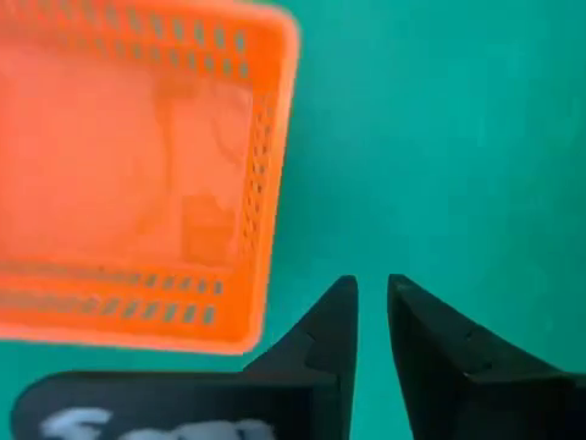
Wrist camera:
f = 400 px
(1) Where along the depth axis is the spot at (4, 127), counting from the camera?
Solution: Looks like 17.6cm.
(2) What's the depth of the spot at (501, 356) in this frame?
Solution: The camera is 5.9cm from the spot at (501, 356).
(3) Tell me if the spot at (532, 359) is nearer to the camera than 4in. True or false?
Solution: true
